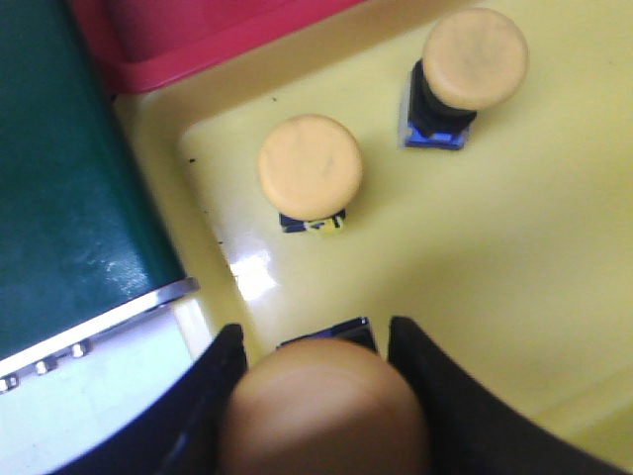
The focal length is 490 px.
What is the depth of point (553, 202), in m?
0.248
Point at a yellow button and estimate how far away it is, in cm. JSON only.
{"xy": [309, 160], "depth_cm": 17.4}
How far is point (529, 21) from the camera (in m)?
0.259
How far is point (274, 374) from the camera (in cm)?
8.8
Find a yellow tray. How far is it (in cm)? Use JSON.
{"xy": [497, 241], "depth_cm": 24.6}
